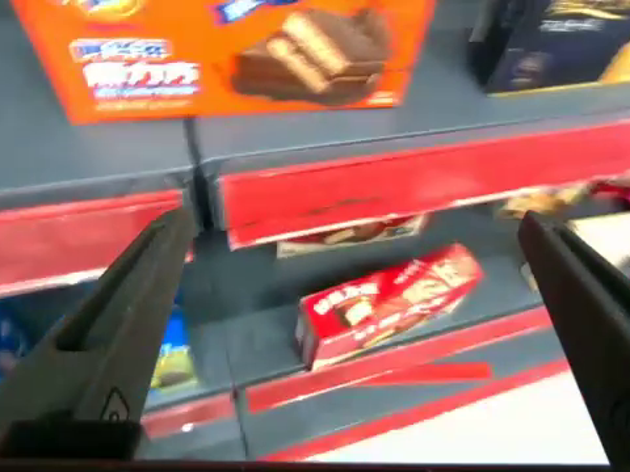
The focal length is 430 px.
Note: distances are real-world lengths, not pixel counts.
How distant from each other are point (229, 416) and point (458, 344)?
33.0 cm

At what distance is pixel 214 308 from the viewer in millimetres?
573

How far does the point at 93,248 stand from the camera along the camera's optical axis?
8.10 inches

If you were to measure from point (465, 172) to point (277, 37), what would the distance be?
0.126 meters

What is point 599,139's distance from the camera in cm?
25.9

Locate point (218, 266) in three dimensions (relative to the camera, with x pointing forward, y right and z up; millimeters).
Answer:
(604, -134, -43)

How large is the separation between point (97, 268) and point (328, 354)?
34.7cm

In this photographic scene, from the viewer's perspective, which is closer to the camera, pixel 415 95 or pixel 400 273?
pixel 415 95

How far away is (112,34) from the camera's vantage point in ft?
0.588

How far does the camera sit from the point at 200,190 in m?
0.210

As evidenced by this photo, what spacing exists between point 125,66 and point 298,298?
0.438 meters

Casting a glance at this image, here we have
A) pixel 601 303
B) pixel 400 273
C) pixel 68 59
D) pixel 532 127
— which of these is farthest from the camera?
pixel 400 273

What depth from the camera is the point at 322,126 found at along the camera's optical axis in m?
0.227

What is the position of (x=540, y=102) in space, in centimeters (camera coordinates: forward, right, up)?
(25.6, 13.7, 8.1)

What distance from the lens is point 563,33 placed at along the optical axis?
0.228 m

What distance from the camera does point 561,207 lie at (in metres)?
0.680

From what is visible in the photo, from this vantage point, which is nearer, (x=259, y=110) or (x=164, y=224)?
(x=164, y=224)

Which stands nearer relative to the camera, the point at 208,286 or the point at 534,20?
the point at 534,20

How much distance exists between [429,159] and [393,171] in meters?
0.021

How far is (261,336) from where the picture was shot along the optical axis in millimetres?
561

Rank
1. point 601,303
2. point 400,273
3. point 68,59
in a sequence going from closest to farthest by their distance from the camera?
point 601,303 → point 68,59 → point 400,273

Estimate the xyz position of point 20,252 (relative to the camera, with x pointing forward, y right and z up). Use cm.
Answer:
(19.6, -13.3, -0.7)
